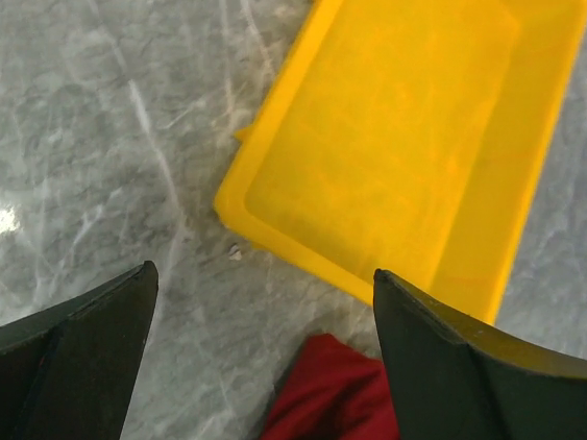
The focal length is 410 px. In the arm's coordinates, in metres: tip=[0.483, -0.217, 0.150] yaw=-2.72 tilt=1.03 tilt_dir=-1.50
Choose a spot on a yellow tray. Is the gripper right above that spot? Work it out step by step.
Yellow tray: at (391, 154)
Going straight down, the gripper lands at: (171, 264)
Offset right in the image ≈ 0.185 m
Offset up in the image ≈ 0.091 m
Image right, in the arm's axes = (cos(yaw), sin(yaw)) = (cos(-2.72), sin(-2.72)) = (-0.912, -0.409)
Image up, in the arm's axes = (-sin(yaw), cos(yaw)) = (0.409, -0.912)
Move = offset right · image right + offset up · image up = 0.185 · (-0.912, -0.409) + 0.091 · (0.409, -0.912) = (-0.132, -0.159) m
Goal = tip + move = (0.483, -0.217) + (-0.132, -0.159) = (0.351, -0.376) m
Length of the move = √((-0.132)² + (-0.159)²) = 0.207 m
Lined up (within 0.02 m)? 0.207 ≥ 0.02, so no
